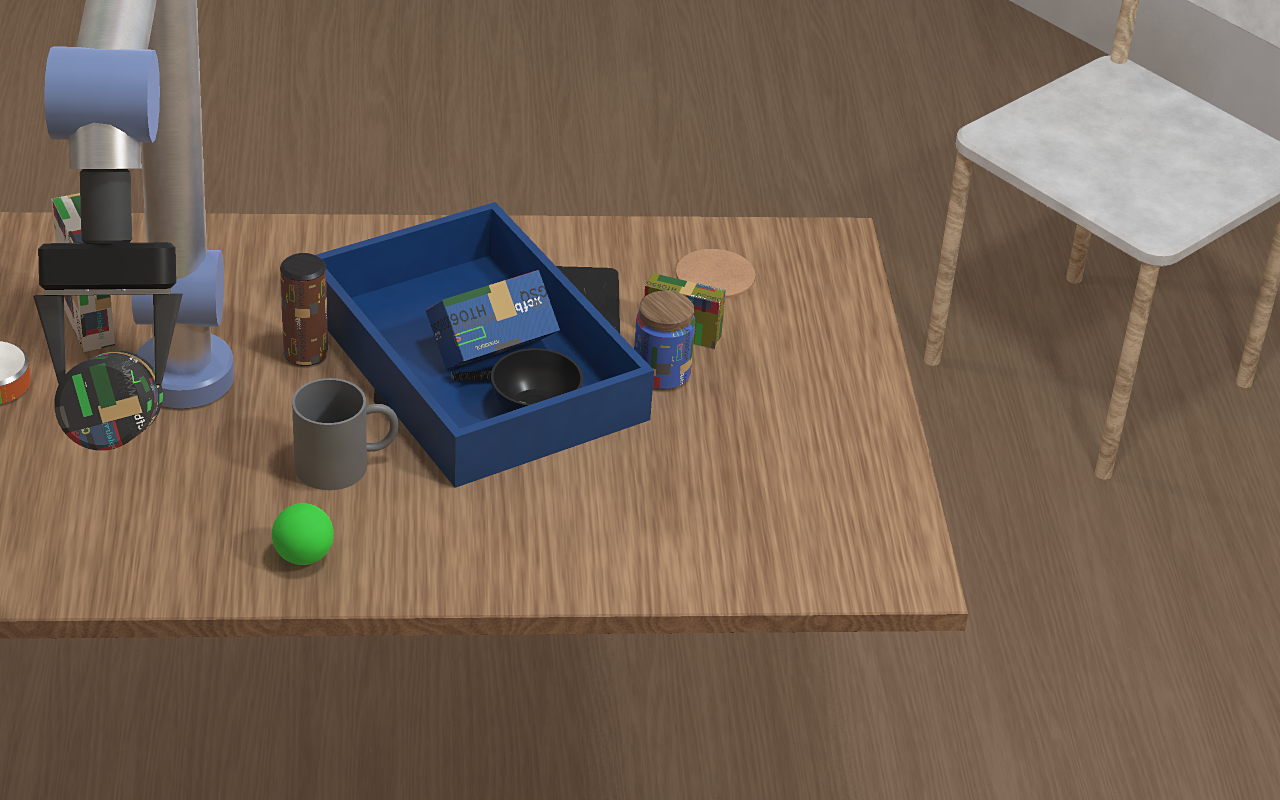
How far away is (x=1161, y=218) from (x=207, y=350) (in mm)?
1652

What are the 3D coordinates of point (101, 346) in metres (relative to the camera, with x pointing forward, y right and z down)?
(3.060, -0.642, -0.064)

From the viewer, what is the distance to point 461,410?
3.007m

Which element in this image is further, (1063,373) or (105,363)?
(1063,373)

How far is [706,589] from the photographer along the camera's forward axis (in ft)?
9.183

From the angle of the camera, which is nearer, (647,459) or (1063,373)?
(647,459)

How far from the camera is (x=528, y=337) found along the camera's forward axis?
304.5 cm

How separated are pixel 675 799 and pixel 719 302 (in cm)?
85.0

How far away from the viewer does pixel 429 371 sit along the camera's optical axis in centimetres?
306.0

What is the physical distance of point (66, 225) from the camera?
9.779ft

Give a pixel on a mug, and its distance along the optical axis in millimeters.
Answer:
(334, 433), 2838 millimeters

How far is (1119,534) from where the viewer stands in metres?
4.085

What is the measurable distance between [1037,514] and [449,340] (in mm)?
1408

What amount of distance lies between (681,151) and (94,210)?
2.539 metres

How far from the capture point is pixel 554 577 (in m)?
2.800

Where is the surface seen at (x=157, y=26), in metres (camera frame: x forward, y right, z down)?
(2.736, -0.514, -0.398)

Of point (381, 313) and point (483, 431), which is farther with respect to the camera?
point (381, 313)

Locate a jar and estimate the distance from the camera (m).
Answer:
(108, 400), 2.379 m

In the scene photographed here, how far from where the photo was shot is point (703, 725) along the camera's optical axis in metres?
3.711
